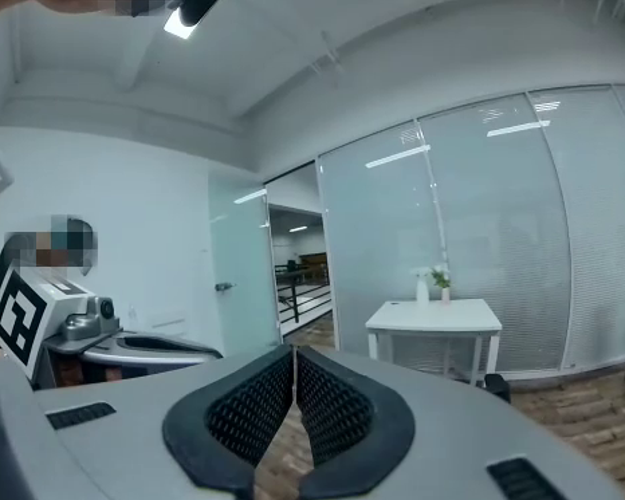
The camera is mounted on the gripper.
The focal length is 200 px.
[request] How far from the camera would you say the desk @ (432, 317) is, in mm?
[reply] Relative to the camera, the desk @ (432, 317) sits at a depth of 1158 millimetres.
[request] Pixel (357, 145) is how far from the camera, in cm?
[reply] Pixel (357, 145) is at a depth of 179.5 centimetres.
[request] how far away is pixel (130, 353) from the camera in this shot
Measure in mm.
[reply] Along the camera's viewing axis, pixel (130, 353) is 104 millimetres out.
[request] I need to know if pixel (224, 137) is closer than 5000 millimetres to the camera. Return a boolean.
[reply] True
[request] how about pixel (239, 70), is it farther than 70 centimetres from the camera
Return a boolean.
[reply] True
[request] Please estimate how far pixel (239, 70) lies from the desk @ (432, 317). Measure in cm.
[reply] Taking depth into account, pixel (239, 70) and the desk @ (432, 317) are 289.5 centimetres apart.
